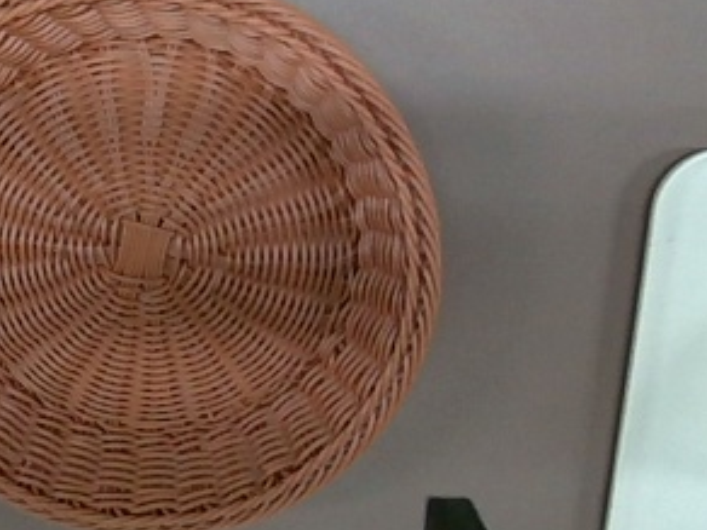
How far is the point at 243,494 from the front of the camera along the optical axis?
1.625ft

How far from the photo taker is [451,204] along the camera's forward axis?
1.668 ft

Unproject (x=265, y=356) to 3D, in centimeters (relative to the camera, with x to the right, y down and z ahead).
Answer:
(-4.9, 4.9, 50.9)

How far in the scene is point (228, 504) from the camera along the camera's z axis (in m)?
0.494

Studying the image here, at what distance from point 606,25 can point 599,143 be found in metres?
0.061

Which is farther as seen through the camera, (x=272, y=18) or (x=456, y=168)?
(x=456, y=168)

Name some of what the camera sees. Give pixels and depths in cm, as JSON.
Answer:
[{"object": "cream tray", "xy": [705, 465], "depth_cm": 56.6}, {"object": "reddish-brown wicker basket", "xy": [141, 245], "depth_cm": 48.6}]

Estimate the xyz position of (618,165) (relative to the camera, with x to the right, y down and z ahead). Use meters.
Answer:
(0.136, -0.053, 0.511)

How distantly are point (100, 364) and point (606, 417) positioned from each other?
0.931 feet

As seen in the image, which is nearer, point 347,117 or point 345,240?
point 347,117

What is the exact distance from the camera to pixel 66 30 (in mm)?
432

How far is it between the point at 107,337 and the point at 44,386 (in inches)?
1.81

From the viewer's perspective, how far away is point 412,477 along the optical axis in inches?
21.85

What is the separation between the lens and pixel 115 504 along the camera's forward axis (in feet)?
1.615

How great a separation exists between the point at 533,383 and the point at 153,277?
219mm

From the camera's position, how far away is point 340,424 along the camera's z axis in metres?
0.487

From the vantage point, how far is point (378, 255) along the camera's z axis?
1.568 feet
